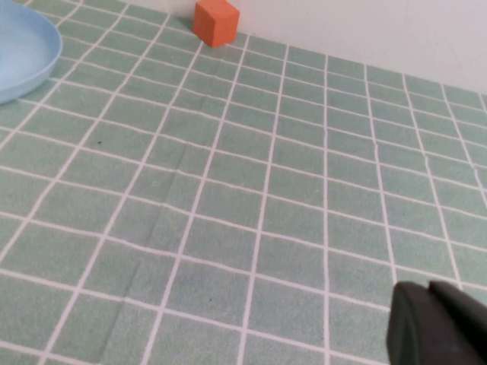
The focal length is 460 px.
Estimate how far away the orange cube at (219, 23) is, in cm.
54.4
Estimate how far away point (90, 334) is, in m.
0.250
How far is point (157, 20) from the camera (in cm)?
55.8
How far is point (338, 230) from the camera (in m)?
0.357
